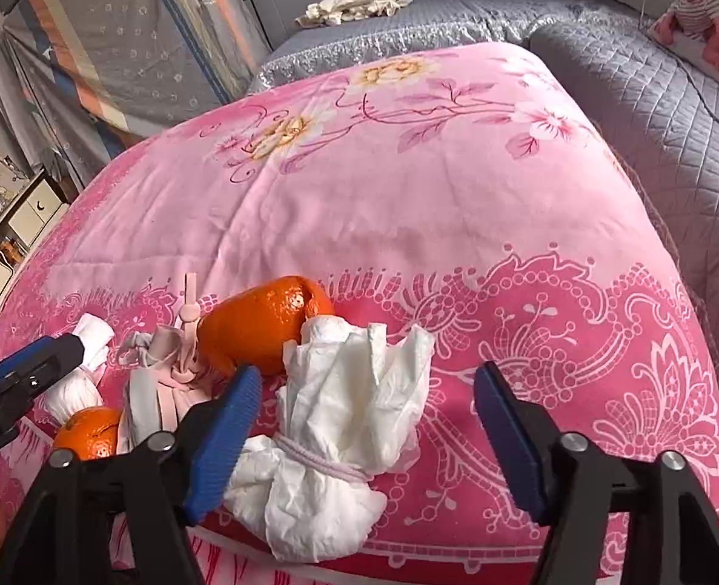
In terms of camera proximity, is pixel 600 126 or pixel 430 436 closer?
pixel 430 436

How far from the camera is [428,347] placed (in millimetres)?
115

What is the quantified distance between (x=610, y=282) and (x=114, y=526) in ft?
0.847

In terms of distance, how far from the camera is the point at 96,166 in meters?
1.945

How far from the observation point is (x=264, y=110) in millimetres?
396

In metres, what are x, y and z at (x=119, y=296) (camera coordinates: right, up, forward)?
(-0.190, -0.006, 0.250)

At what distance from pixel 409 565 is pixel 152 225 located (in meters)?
0.326

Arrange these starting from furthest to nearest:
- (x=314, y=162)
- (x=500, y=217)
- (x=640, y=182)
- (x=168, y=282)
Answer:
(x=640, y=182) → (x=314, y=162) → (x=168, y=282) → (x=500, y=217)

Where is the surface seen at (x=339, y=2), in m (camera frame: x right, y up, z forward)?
(-0.095, 1.228, 1.234)

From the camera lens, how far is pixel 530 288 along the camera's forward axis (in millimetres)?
145

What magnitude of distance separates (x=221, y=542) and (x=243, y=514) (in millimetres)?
38

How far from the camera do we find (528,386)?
12.2 centimetres

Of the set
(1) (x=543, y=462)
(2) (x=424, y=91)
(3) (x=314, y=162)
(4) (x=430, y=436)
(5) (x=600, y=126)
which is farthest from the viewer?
(5) (x=600, y=126)

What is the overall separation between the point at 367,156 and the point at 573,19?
1.101 metres

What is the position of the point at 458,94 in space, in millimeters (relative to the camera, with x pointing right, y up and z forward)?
(83, 165, 273)

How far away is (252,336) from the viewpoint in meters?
0.151

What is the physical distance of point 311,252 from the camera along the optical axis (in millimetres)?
205

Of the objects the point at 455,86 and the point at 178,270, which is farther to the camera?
the point at 455,86

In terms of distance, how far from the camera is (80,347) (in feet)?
0.517

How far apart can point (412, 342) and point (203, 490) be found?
0.244 feet

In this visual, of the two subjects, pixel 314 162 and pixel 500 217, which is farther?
pixel 314 162

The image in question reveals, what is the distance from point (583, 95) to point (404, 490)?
806 mm

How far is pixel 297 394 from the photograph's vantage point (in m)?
0.116
